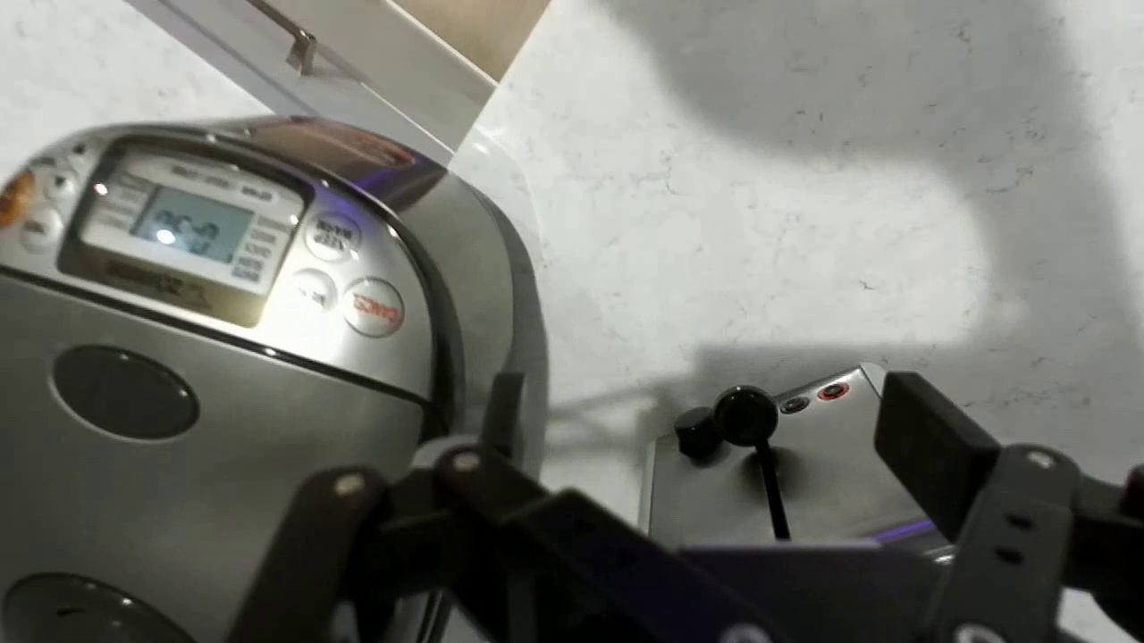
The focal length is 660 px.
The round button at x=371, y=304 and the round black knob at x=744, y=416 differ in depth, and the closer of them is the round button.
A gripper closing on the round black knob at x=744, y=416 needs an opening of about 3 centimetres.
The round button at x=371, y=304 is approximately 2 centimetres in width.
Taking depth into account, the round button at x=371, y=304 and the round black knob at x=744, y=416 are 19 centimetres apart.
